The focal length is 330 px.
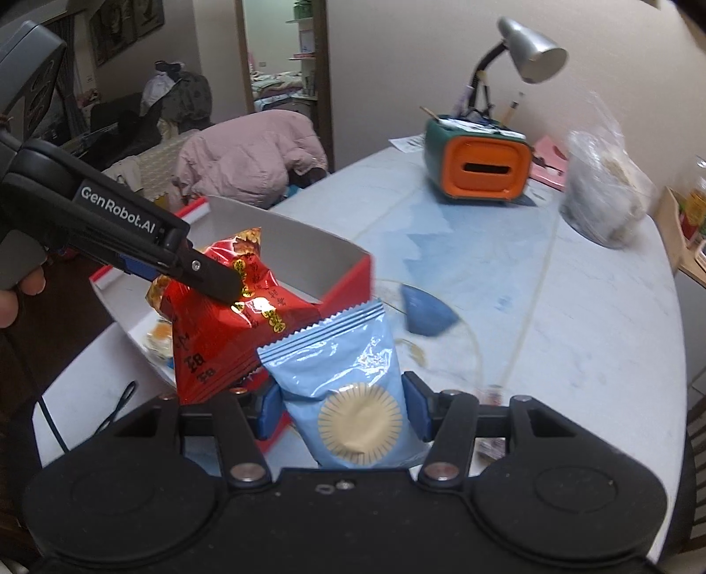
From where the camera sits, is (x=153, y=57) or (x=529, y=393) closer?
(x=529, y=393)

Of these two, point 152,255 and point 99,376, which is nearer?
point 152,255

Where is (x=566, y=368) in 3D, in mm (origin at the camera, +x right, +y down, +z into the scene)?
(272, 83, 335)

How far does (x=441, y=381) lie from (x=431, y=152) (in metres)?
0.434

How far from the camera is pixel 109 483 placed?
0.043 metres

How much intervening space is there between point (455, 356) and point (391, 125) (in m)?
1.017

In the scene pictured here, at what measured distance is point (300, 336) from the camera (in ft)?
0.402

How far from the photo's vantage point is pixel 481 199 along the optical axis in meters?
0.575

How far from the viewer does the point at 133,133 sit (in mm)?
1491

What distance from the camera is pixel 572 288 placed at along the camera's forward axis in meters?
0.429

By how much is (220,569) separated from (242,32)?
2.385m

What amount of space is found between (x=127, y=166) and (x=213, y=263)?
1725mm

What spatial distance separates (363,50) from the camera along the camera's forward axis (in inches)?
36.89

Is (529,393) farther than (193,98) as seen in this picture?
No

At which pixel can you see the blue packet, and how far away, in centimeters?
(348, 389), 11.9 centimeters

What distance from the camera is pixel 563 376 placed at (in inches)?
12.92

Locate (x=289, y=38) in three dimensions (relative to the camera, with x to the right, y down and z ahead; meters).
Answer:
(-0.611, -2.819, 2.662)

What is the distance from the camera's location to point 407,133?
3.500 ft
